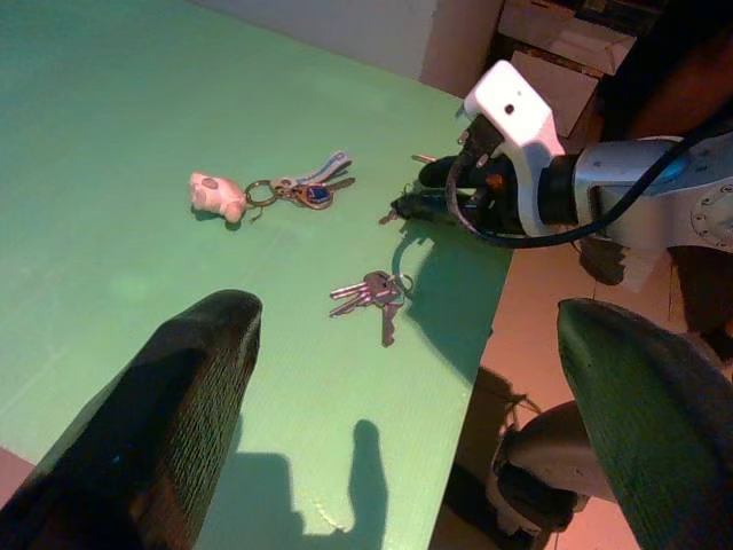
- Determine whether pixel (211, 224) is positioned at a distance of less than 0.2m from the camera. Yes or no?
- no
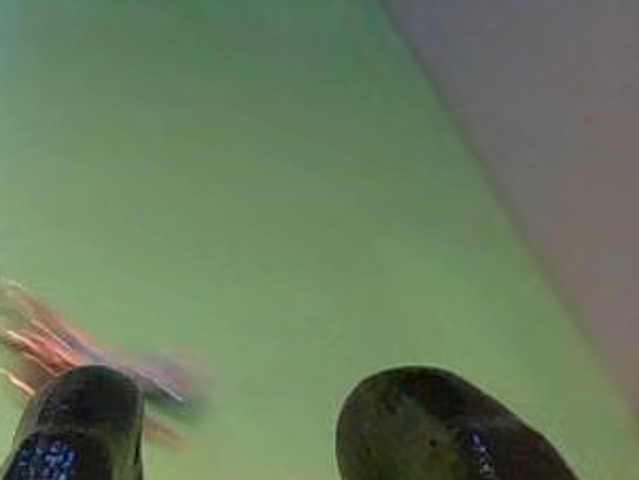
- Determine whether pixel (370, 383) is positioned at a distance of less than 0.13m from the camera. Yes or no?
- yes
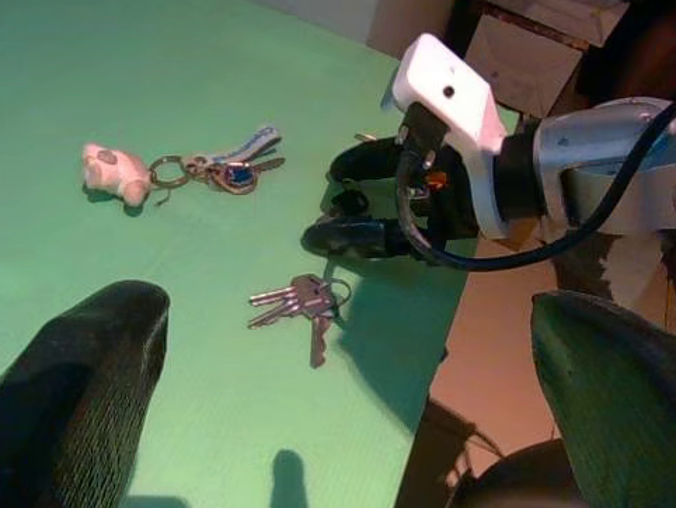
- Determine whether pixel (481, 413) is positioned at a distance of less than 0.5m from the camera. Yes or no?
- no
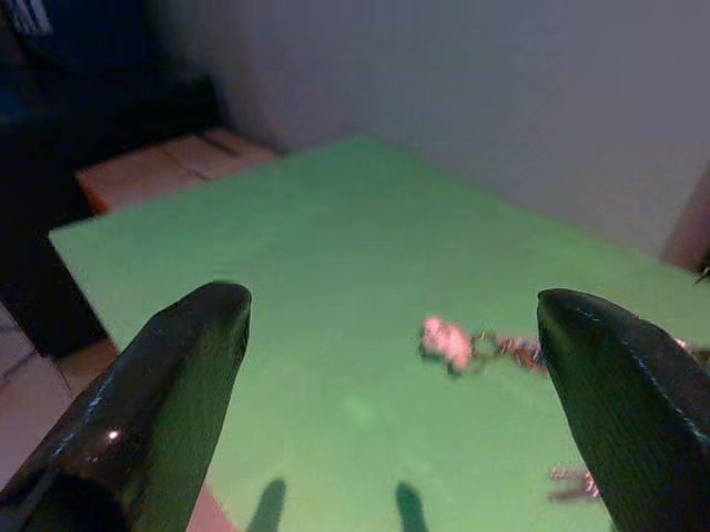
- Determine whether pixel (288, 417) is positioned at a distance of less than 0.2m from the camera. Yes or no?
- no
